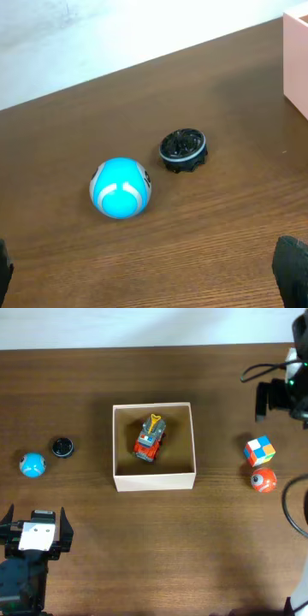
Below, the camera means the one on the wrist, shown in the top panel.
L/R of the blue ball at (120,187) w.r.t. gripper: left
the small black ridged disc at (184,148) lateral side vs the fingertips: right
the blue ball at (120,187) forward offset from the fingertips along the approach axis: 141 millimetres
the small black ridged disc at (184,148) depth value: 304 millimetres
